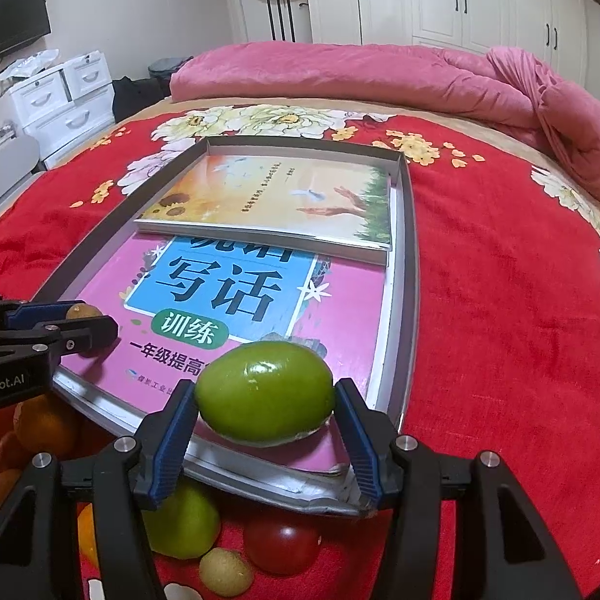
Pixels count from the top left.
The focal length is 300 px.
the red tomato at pixel (284, 547) distance from the green oval fruit at pixel (263, 392)	63 mm
breadth of the green oval fruit	52 mm
depth to the tray	147 mm
the tray at pixel (410, 279) ↔ the green apple at pixel (183, 526) distance	157 mm
